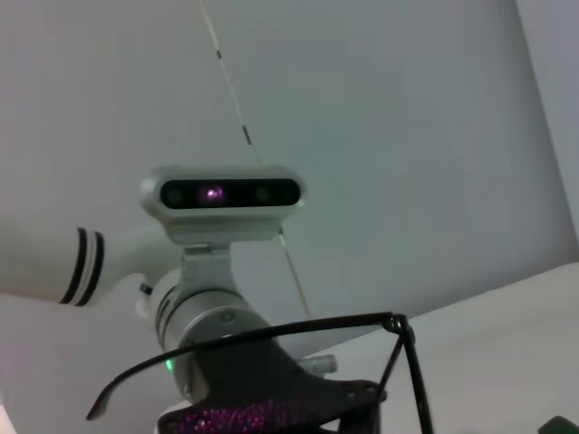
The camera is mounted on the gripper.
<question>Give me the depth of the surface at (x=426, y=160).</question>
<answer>711 mm</answer>
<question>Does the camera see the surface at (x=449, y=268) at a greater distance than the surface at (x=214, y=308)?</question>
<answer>yes</answer>
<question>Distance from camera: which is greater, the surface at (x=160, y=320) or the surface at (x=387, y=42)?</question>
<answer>the surface at (x=387, y=42)</answer>
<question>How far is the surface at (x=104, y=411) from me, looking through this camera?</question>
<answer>670 mm</answer>
